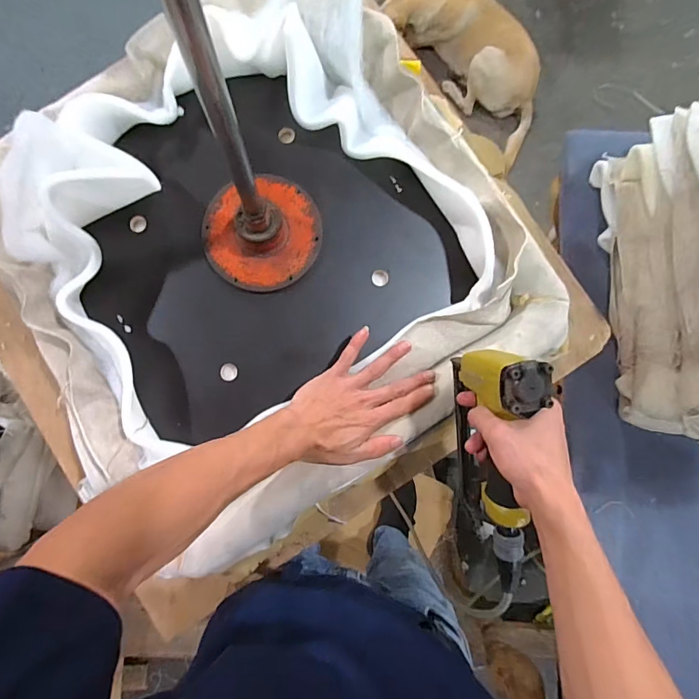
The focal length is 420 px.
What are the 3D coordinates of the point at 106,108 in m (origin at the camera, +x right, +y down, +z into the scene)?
(-0.284, -0.280, 0.475)

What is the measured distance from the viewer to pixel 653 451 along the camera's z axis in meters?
0.865

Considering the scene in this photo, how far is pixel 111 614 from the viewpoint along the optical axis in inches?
9.54

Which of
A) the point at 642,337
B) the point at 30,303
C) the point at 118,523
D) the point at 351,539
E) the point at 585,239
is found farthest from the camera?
the point at 351,539

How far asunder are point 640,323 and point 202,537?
2.701 feet

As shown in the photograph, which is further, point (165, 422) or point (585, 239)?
point (585, 239)

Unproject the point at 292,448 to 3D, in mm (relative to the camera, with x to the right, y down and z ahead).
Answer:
(-59, 100, 420)

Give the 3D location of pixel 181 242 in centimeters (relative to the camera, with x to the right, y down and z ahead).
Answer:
(-21.9, -13.7, 53.4)

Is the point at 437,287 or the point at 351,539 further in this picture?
the point at 351,539

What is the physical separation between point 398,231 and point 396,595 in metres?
0.466

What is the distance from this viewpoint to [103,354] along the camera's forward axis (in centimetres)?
46.3

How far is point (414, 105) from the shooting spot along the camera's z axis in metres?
0.515

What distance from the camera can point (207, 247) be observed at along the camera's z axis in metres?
0.505

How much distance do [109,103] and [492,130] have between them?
5.734ft

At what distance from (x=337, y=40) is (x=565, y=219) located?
67.8 cm

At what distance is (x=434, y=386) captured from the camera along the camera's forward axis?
1.637ft

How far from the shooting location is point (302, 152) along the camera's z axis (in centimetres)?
54.3

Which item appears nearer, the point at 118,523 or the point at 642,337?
the point at 118,523

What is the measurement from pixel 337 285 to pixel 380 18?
309 mm

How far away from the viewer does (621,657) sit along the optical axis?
309 mm

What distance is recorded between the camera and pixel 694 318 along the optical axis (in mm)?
728

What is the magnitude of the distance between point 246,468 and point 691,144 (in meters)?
0.832

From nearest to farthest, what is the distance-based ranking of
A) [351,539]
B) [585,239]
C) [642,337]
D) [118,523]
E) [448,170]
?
[118,523], [448,170], [642,337], [585,239], [351,539]
